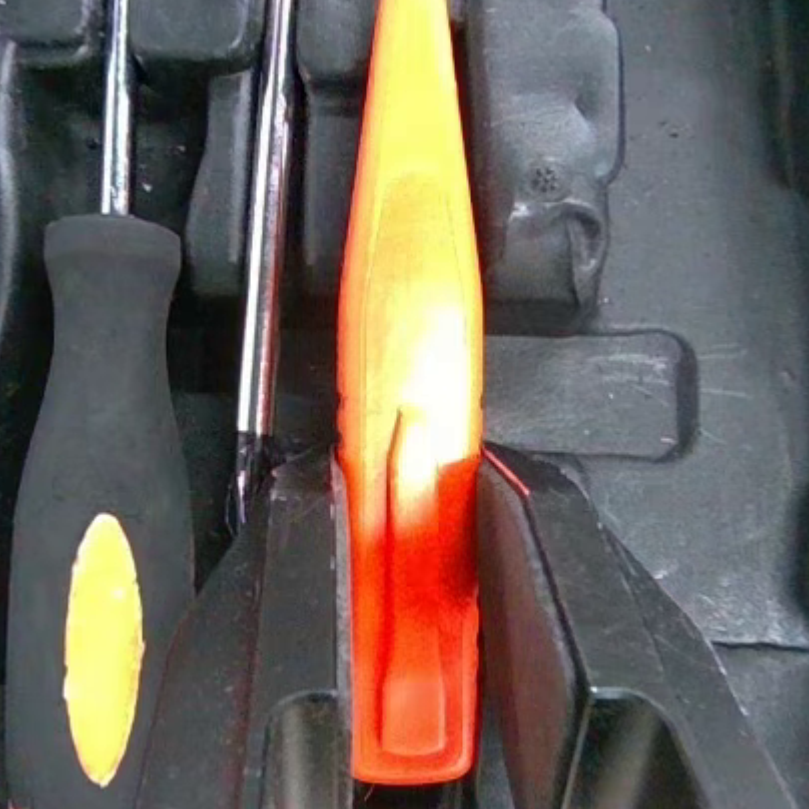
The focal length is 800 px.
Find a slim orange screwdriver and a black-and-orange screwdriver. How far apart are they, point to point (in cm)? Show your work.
Slim orange screwdriver: pixel (407, 407), depth ≈ 8.9 cm
Black-and-orange screwdriver: pixel (99, 645), depth ≈ 9.6 cm
Difference in the image plane ≈ 4.6 cm
Depth difference = 9.6 - 8.9 = 0.7 cm
Straight-line distance = √(difference in the image plane² + depth difference²) = √(4.6² + 0.7²) = 4.7 cm
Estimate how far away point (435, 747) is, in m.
0.091
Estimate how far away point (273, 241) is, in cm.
10.8
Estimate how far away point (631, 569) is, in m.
0.069
